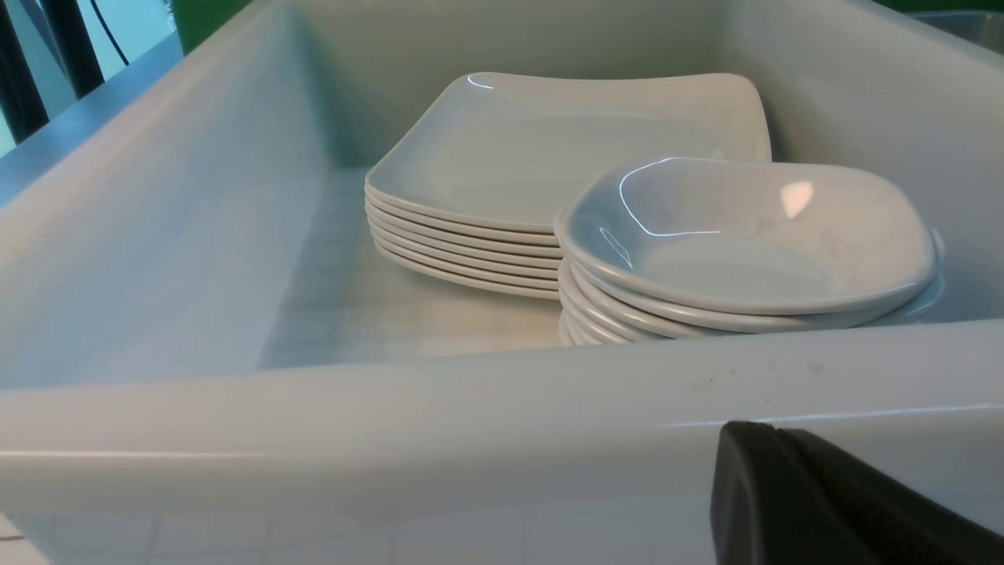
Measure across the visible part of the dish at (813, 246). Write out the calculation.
Real size ≈ 12.8 cm
Edge pixels: (555, 228), (934, 247)
Apparent size = sqrt((934 - 555)^2 + (247 - 228)^2) = 379 px
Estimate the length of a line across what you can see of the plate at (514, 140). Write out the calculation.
Real size ≈ 24.0 cm
Edge pixels: (389, 152), (769, 154)
Apparent size = sqrt((769 - 389)^2 + (154 - 152)^2) = 380 px
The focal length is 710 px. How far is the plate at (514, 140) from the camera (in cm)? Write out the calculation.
Distance = focal length * real size / apparent size = 710 * 24.0 / 380 = 44.8 cm
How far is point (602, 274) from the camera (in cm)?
23.4
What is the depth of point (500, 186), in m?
0.446
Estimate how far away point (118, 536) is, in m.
0.145
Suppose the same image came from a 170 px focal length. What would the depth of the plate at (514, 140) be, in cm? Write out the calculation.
Distance = focal length * real size / apparent size = 170 * 24.0 / 380 = 10.7 cm
